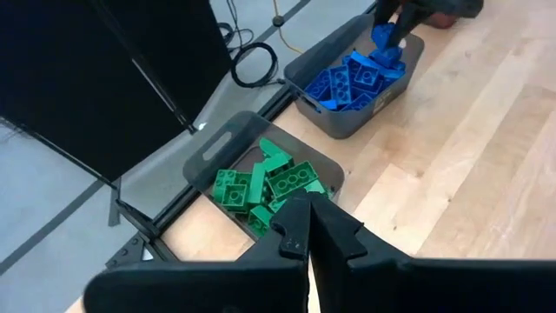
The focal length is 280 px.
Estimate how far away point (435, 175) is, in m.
0.41
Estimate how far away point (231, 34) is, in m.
2.07
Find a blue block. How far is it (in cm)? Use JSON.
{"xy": [340, 90], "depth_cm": 47.0}
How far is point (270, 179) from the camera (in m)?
0.39
